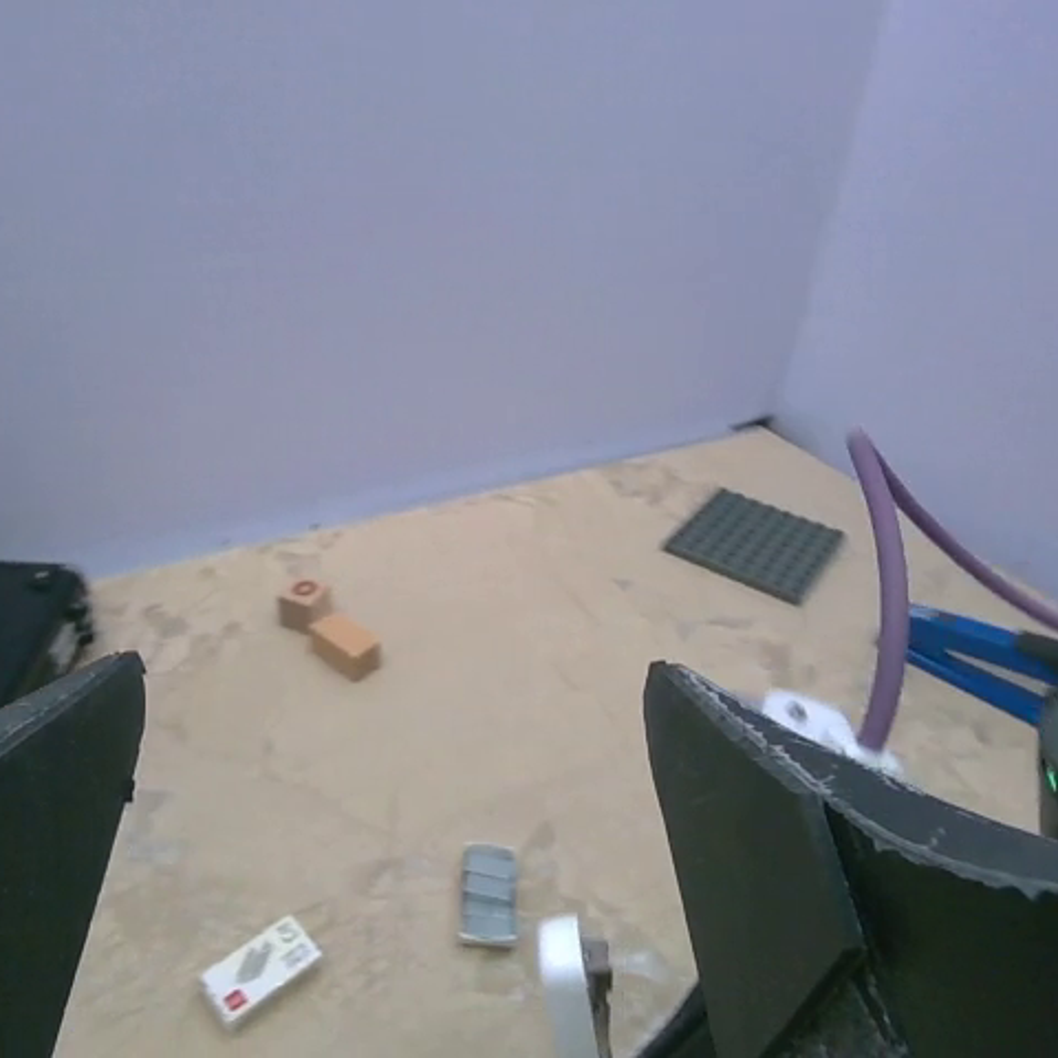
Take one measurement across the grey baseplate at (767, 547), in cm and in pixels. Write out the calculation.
True span ≈ 12.3 cm
Edge pixels: (692, 517), (823, 570)
Apparent span = √((823 - 692)² + (570 - 517)²) = 141 px
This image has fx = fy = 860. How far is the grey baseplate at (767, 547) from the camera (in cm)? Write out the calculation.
Distance = focal length × true span / apparent span = 860 × 12.3 / 141 = 75.0 cm
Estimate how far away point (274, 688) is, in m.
0.617
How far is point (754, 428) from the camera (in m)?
1.000
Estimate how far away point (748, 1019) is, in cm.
10.1
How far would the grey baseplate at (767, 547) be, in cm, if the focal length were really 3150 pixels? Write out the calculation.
Distance = focal length × true span / apparent span = 3150 × 12.3 / 141 = 274.8 cm
